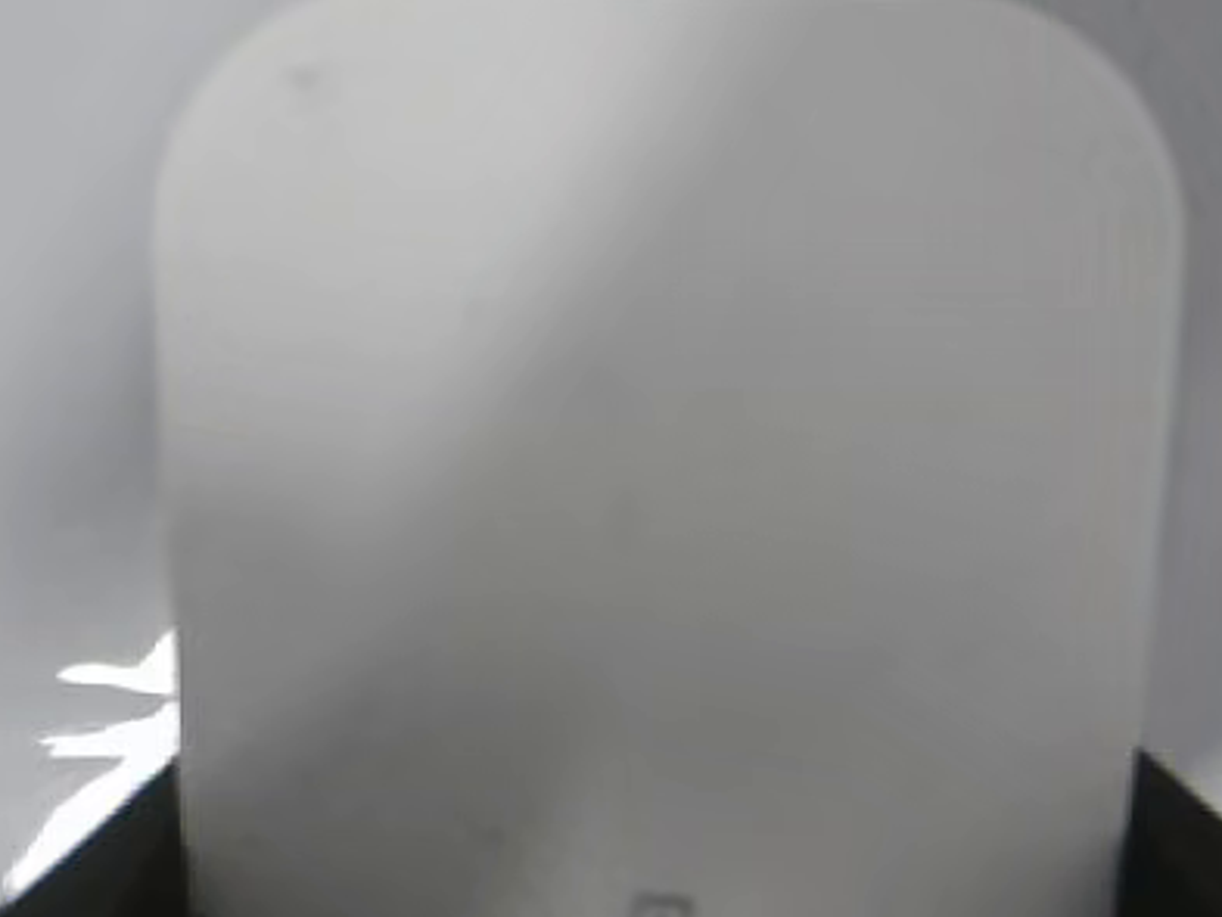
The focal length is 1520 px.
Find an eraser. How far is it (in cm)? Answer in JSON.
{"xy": [654, 635], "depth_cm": 9.6}
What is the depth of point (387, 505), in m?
0.095
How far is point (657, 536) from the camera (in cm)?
9.5
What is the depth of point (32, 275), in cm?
13.5
